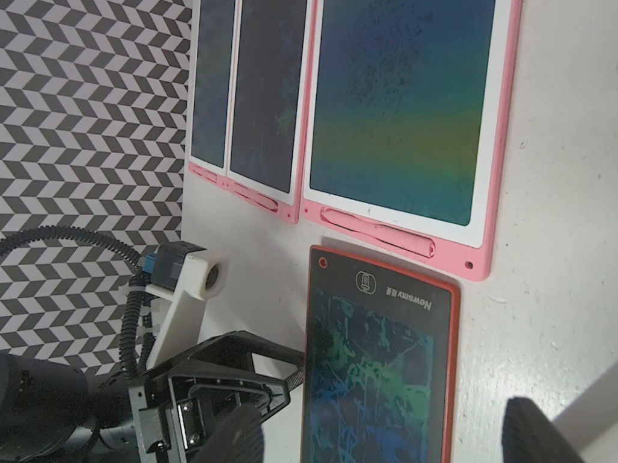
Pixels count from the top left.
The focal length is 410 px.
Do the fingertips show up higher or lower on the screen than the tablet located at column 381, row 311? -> lower
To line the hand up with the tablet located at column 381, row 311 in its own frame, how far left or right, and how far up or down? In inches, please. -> 1 in right; 3 in down
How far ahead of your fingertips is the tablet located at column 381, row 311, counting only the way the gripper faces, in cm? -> about 13 cm
